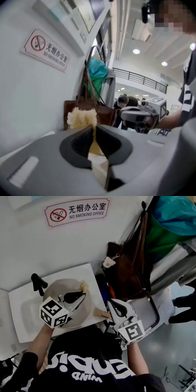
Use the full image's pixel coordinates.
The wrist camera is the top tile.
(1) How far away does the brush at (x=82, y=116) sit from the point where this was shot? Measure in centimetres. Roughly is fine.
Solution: 11 cm
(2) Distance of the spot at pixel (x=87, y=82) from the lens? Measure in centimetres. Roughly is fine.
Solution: 45 cm
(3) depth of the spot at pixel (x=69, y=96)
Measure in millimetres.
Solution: 403 mm
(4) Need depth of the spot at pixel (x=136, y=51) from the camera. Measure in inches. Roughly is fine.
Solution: 131 in
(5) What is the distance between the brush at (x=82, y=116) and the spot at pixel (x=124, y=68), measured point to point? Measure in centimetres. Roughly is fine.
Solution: 544 cm
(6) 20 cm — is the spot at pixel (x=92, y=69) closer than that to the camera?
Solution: no
